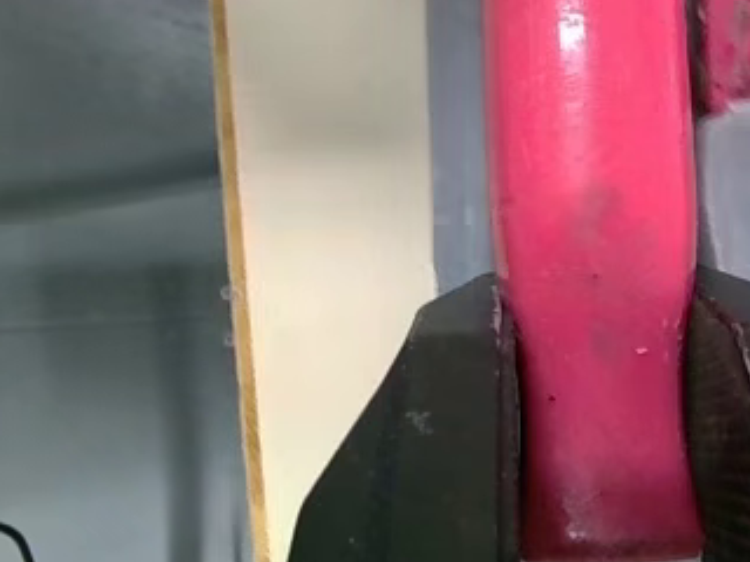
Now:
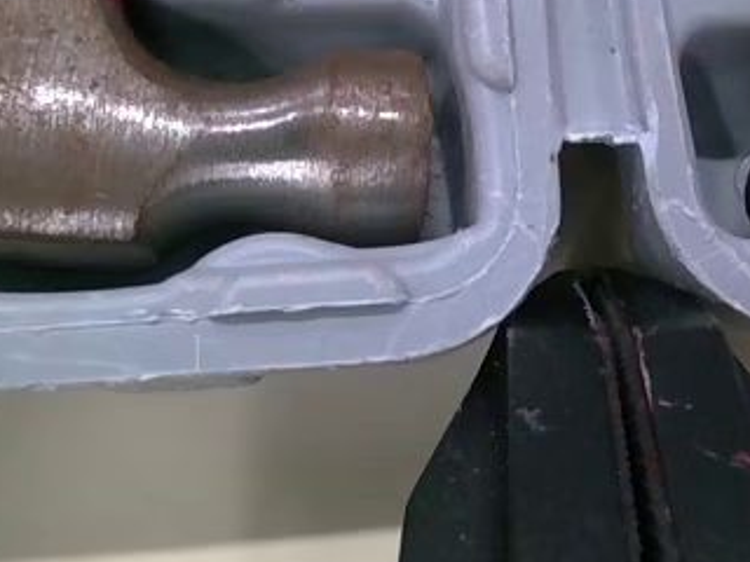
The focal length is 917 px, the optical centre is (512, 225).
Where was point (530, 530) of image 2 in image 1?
on the gripper
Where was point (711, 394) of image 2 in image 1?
on the gripper
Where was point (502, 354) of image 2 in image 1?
on the gripper
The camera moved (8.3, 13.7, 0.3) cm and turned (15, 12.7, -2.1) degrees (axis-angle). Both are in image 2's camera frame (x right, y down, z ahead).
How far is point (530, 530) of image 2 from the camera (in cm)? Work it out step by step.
In image 1: it moves with the camera, so can't triangulate
Estimated depth ≈ 6.0 cm
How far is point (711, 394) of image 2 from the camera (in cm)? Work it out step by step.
In image 1: it moves with the camera, so can't triangulate
Estimated depth ≈ 7.1 cm
